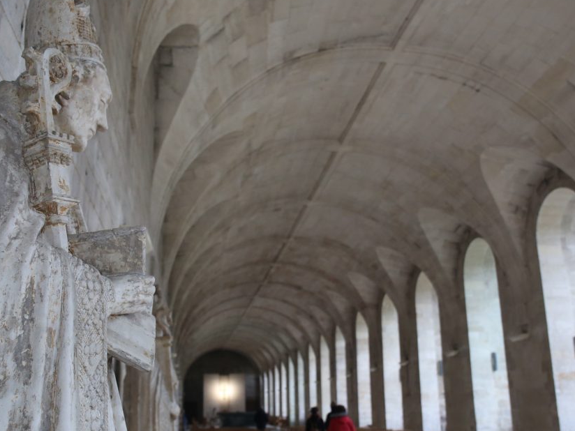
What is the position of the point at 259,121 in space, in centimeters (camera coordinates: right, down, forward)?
(-50, -169, 1131)

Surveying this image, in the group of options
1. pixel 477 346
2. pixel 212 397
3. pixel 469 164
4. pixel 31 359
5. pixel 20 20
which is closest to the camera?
pixel 31 359

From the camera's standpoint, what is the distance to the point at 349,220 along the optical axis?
702 inches

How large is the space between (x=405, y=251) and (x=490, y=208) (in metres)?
4.44

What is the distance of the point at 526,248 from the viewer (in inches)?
511

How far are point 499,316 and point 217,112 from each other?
31.4 ft

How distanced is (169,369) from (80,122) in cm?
401

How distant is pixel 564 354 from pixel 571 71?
5.49 metres

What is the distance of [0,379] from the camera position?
4.44ft

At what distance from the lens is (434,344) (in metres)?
18.4

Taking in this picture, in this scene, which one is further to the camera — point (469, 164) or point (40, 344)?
point (469, 164)

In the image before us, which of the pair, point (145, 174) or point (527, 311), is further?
point (527, 311)

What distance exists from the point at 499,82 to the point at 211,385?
1511 inches

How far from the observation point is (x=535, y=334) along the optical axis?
41.2ft

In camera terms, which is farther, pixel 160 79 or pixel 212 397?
pixel 212 397

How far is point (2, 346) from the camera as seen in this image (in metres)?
1.37

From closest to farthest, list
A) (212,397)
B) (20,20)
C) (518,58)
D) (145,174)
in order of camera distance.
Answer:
(20,20), (145,174), (518,58), (212,397)

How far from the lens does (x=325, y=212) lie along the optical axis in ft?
57.8

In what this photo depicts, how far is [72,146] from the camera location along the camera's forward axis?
1821 mm

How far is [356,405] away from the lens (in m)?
24.0

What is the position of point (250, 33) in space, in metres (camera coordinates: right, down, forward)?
(-0.49, -2.43, 8.48)

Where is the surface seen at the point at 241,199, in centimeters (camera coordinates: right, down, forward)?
(-109, -39, 1501)

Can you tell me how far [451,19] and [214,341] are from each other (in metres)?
34.2
